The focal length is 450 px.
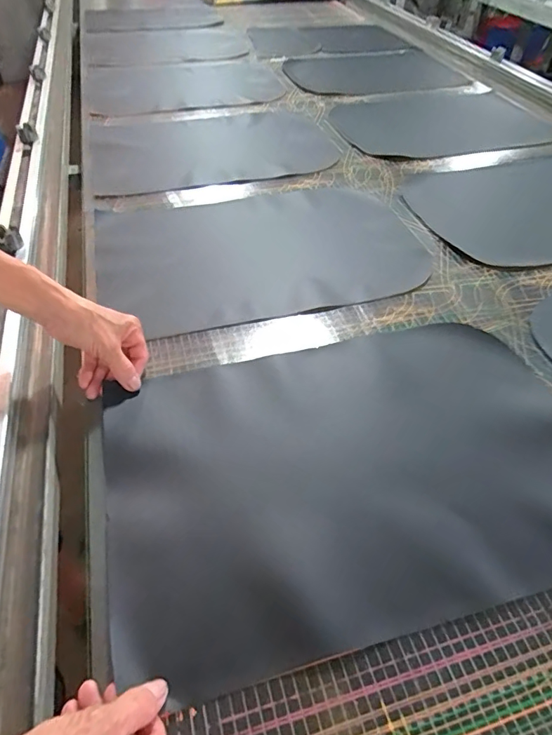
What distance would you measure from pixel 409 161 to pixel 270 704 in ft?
3.057

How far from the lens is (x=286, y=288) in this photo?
0.668 metres

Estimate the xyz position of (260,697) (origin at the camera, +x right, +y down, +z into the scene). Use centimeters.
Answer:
(-1.1, 25.1, 34.1)

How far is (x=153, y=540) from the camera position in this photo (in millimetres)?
418

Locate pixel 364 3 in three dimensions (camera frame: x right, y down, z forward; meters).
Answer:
(0.368, -1.525, 1.874)

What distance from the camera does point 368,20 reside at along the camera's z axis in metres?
1.805

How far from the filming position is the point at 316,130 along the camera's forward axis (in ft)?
3.385

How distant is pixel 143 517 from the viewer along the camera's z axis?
0.430 meters

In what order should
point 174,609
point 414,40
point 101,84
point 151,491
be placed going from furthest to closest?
point 414,40 > point 101,84 > point 151,491 > point 174,609

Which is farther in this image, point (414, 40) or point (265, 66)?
point (414, 40)

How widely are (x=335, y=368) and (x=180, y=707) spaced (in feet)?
1.211

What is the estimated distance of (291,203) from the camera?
83.2 cm

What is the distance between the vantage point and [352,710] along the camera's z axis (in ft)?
1.105

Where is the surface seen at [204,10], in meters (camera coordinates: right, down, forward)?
(-0.293, -1.457, 1.825)

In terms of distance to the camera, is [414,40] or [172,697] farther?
[414,40]

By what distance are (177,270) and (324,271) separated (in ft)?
0.763

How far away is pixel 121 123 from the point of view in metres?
1.049

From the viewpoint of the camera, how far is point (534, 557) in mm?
408

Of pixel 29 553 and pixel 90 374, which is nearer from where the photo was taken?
pixel 29 553

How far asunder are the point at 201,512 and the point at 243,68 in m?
1.362

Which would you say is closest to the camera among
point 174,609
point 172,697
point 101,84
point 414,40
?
point 172,697

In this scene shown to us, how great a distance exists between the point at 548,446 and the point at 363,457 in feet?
0.642

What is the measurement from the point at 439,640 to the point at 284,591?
0.132 meters
